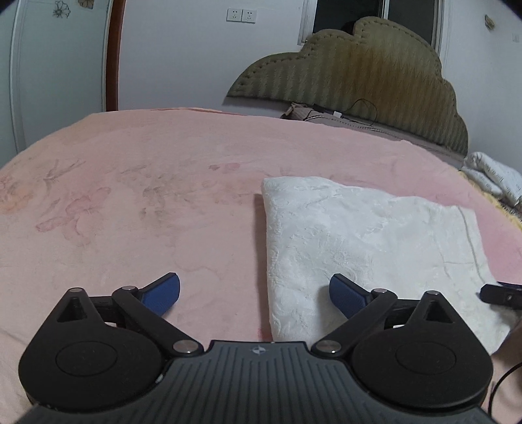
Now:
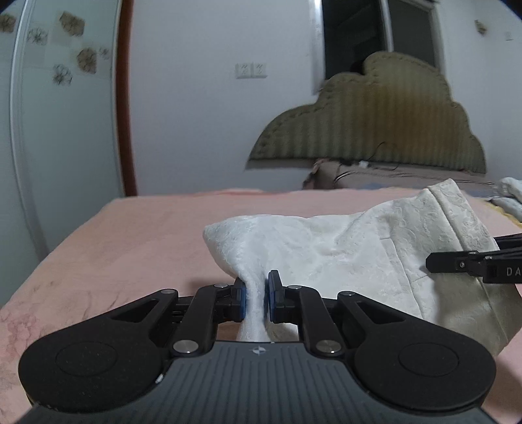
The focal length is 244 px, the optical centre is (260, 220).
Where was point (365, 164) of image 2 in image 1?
[339, 114]
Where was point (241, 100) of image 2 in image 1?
[227, 41]
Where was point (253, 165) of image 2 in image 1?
[230, 101]
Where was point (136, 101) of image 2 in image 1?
[128, 35]
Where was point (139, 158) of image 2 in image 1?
[123, 87]
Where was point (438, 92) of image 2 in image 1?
[427, 66]
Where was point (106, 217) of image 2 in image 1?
[83, 121]
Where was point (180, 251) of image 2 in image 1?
[136, 138]
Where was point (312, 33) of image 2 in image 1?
out of view
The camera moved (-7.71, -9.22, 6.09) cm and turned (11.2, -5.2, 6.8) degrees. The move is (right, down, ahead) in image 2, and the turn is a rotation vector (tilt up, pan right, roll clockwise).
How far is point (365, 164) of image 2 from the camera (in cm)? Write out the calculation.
Same point in image 1: (339, 114)
Lens distortion: too large to triangulate
Estimated depth: about 121.0 cm
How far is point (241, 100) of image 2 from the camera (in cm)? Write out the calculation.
Same point in image 1: (227, 41)
Lens distortion: too large to triangulate
Estimated depth: about 119.7 cm
